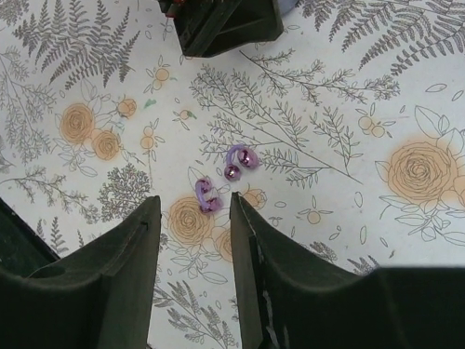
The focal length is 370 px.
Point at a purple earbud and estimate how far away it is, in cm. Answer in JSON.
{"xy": [246, 156], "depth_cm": 27.8}
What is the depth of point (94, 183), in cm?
33.8
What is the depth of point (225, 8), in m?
0.20
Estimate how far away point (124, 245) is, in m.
0.09
